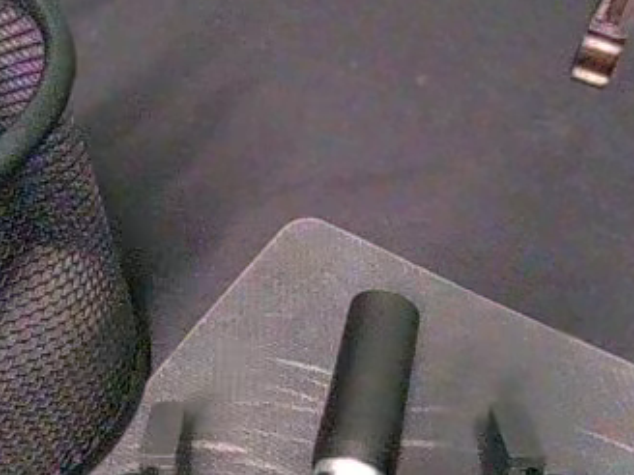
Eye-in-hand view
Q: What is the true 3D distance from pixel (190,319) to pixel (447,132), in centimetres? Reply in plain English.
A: About 11.3cm, straight-line.
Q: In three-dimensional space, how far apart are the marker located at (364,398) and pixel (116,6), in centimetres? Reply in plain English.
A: roughly 21.2cm
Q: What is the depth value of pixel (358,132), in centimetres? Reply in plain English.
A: 26.5cm from the camera.
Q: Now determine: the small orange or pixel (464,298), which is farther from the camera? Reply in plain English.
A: I can't find the small orange in this picture.
